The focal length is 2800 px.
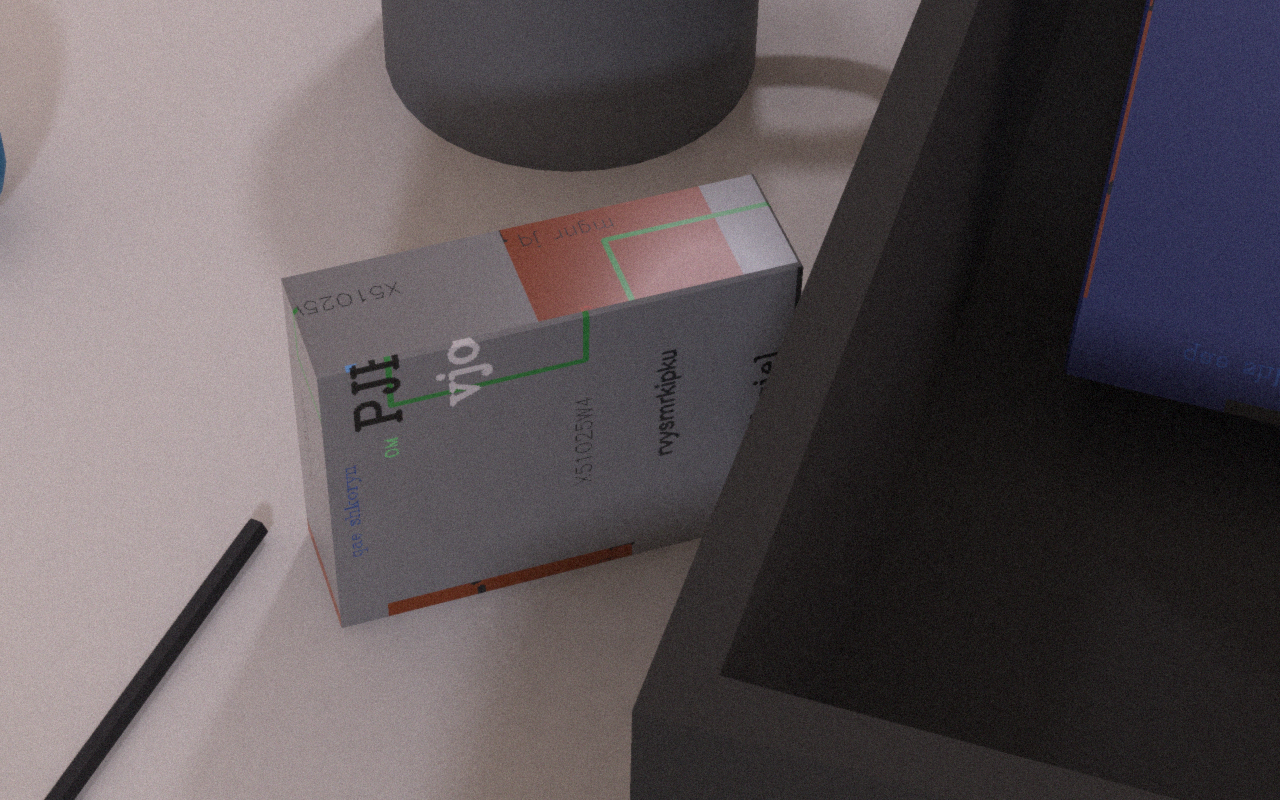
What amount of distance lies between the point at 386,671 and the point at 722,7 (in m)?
0.177

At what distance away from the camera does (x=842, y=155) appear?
2.120ft

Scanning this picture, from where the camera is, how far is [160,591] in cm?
55.6

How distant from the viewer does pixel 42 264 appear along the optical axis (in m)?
0.618

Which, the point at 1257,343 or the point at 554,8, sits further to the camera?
the point at 554,8

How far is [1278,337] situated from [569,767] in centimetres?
16.0

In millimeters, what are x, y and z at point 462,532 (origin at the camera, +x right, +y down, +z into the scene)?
(-34, 26, 540)

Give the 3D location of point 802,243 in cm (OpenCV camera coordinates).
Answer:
(3.6, -3.5, 62.6)

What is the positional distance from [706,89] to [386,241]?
82mm

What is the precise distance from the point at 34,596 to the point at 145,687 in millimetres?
36

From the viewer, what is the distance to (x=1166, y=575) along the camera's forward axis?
1.834 ft

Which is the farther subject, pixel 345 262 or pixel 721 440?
pixel 345 262

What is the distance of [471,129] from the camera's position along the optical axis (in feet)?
2.097

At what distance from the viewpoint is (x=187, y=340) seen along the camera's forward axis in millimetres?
603

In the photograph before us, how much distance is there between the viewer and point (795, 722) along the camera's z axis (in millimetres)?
389

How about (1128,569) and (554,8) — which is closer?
(1128,569)

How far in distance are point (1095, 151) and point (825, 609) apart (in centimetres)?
19.0

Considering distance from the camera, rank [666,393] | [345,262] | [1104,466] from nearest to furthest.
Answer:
[666,393], [1104,466], [345,262]

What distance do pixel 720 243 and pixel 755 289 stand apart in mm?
11

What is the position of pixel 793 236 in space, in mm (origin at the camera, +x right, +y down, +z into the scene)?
(34, -37, 628)

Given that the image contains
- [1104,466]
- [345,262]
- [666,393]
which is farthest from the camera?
[345,262]

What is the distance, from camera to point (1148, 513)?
0.570 m

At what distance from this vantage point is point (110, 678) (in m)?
0.541
